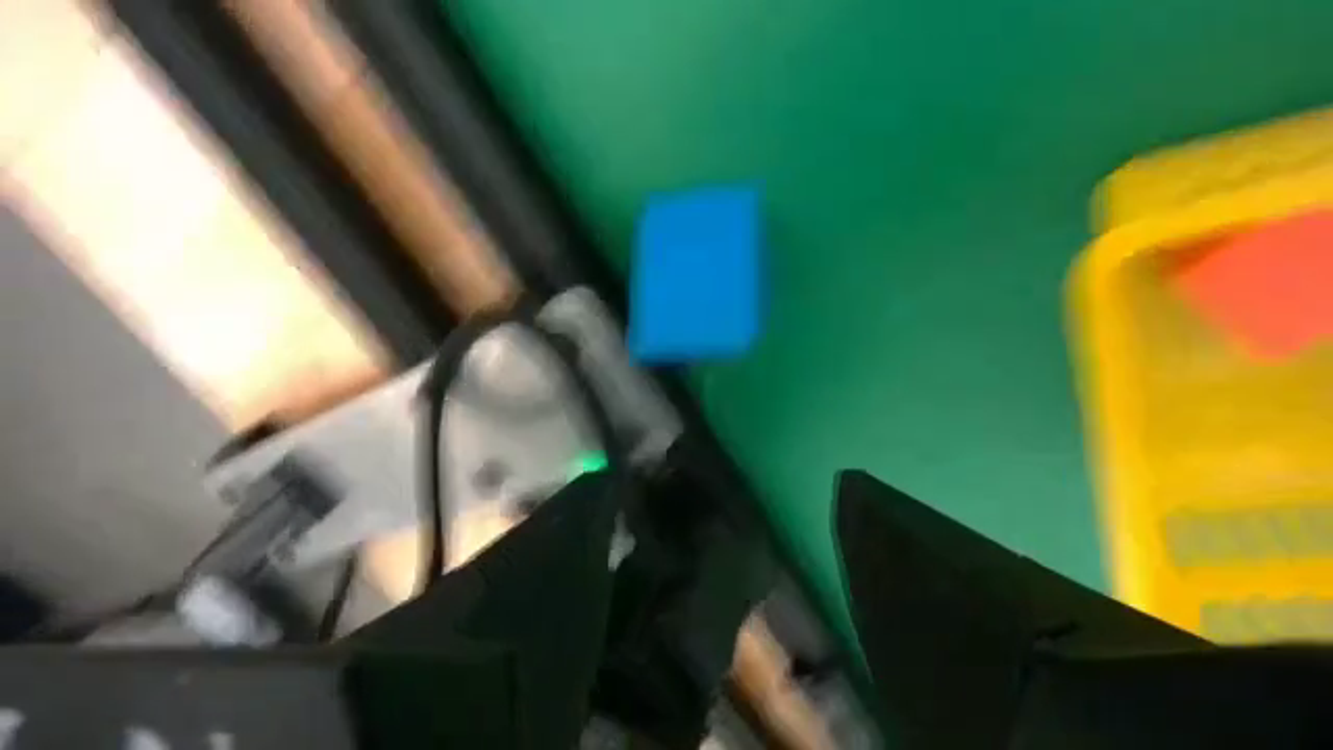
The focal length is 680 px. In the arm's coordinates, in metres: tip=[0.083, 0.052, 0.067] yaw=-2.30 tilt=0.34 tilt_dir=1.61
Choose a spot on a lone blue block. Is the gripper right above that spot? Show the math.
Lone blue block: at (694, 271)
Where the gripper would land: (783, 311)
Gap right in the image ≈ -0.020 m
Gap up in the image ≈ 0.013 m
Image right, in the arm's axes = (cos(yaw), sin(yaw)) = (cos(-2.30), sin(-2.30)) = (-0.666, -0.746)
Image up, in the arm's axes = (-sin(yaw), cos(yaw)) = (0.746, -0.666)
Move = gap right * image right + gap up * image up = -0.020 * (-0.666, -0.746) + 0.013 * (0.746, -0.666) = (0.023, 0.006) m
Target = tip + move = (0.083, 0.052) + (0.023, 0.006) = (0.106, 0.058) m
Length of the move = sqrt(0.023^2 + 0.006^2) = 0.024 m
Lined up (within 0.02 m)? 0.024 >= 0.02, so no
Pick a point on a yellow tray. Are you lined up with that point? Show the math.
Yellow tray: at (1221, 396)
Where the gripper would land: (783, 311)
Gap right in the image ≈ 0.091 m
Gap up in the image ≈ -0.002 m
Image right, in the arm's axes = (cos(yaw), sin(yaw)) = (cos(-2.30), sin(-2.30)) = (-0.666, -0.746)
Image up, in the arm's axes = (-sin(yaw), cos(yaw)) = (0.746, -0.666)
Move = gap right * image right + gap up * image up = 0.091 * (-0.666, -0.746) + (-0.002) * (0.746, -0.666) = (-0.062, -0.067) m
Target = tip + move = (0.083, 0.052) + (-0.062, -0.067) = (0.021, -0.015) m
Length of the move = sqrt((-0.062)^2 + (-0.067)^2) = 0.091 m
Lined up (within 0.02 m)? 0.091 >= 0.02, so no
